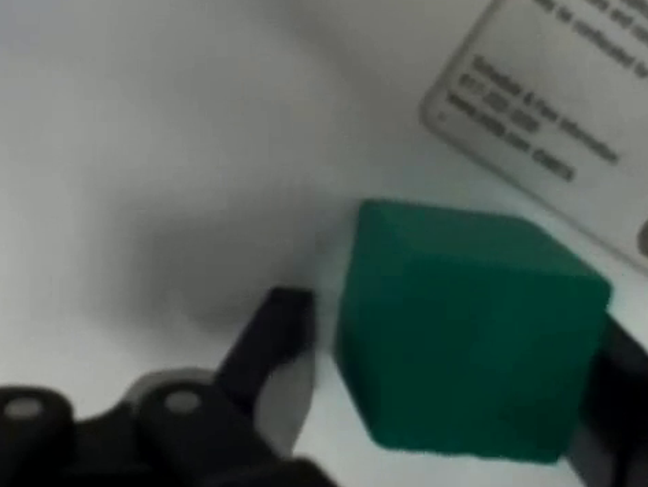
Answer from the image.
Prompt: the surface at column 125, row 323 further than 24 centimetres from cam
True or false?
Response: False.

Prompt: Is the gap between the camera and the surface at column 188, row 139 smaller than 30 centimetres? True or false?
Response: True.

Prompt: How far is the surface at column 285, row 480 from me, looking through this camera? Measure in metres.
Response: 0.100 metres.

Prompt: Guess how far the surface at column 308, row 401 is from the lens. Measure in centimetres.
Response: 16.2 centimetres.

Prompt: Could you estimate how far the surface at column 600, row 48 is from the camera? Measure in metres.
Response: 0.158 metres.

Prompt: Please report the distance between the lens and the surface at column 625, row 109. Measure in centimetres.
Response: 16.2 centimetres.

